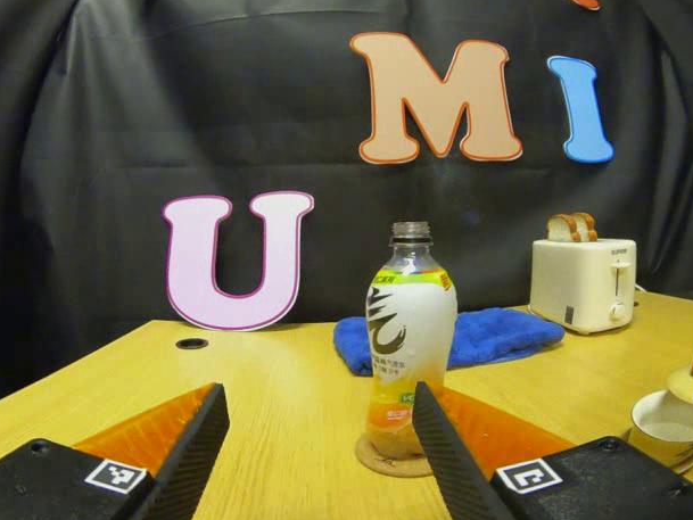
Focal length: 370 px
Operator: In three-dimensional space, how far apart are the point at (195,200) and the round coaster at pixel (392,465), in inches?
Robot: 24.1 inches.
Operator: which one is more distant the round coaster at pixel (392,465) or the point at (195,200)
Robot: The point at (195,200).
Operator: Compute the depth of the point at (364,89) in camera coordinates. [inches]
Robot: 25.4 inches.
